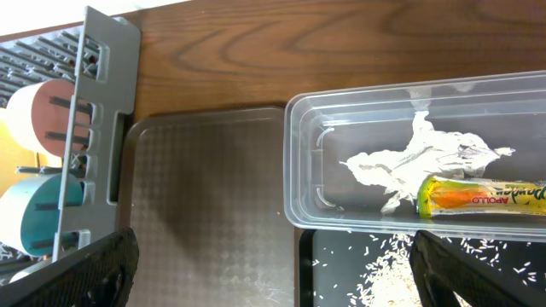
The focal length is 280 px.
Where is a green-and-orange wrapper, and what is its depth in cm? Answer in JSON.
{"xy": [450, 196], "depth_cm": 28.6}
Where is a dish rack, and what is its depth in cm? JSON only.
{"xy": [86, 54], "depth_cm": 41.0}
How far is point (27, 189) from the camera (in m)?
0.361
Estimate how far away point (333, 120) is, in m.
0.354
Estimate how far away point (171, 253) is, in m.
0.414
